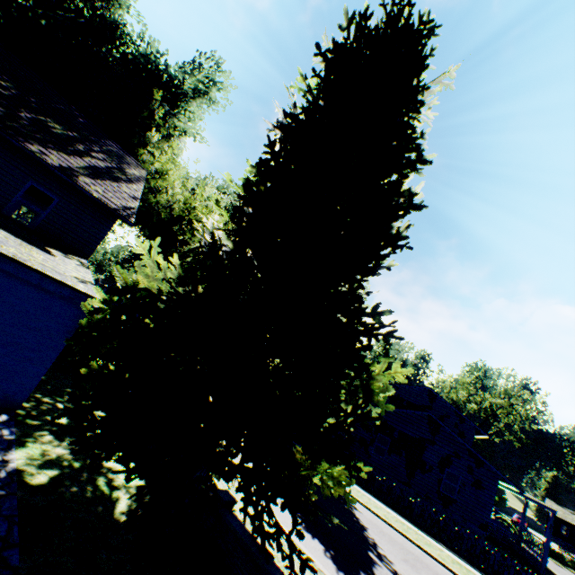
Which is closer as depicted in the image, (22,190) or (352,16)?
(352,16)

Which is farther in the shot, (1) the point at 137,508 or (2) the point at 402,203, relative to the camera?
(2) the point at 402,203

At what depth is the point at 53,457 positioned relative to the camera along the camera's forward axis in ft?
21.5

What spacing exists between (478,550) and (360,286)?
57.7ft

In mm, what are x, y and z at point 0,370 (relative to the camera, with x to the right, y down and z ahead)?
(-7336, 2124, 7348)

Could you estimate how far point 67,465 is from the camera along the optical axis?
654 centimetres

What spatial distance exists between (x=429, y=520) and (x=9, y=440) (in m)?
19.5

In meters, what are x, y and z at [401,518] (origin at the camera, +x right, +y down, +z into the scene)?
(6.27, 12.76, 15.85)

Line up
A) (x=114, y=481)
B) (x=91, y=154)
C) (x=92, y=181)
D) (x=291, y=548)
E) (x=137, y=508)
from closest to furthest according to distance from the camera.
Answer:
(x=137, y=508), (x=291, y=548), (x=114, y=481), (x=92, y=181), (x=91, y=154)

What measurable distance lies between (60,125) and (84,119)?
2.76 metres

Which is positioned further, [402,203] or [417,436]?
[417,436]

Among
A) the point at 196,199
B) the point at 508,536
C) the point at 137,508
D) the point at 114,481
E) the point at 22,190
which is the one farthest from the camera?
the point at 508,536

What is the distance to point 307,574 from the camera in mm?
6855

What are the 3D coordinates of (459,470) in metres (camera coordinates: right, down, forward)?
(12.43, 13.21, 20.77)

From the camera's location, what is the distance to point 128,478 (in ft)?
16.6

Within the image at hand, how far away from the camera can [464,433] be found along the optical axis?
29578mm

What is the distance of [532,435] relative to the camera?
71375 mm

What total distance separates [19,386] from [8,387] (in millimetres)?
208

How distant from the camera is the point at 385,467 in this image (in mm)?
22156

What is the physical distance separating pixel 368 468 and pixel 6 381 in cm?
917

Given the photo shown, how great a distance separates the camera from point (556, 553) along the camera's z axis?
32.0m

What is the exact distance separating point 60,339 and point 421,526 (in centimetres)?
1992

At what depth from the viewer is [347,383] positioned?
640 centimetres
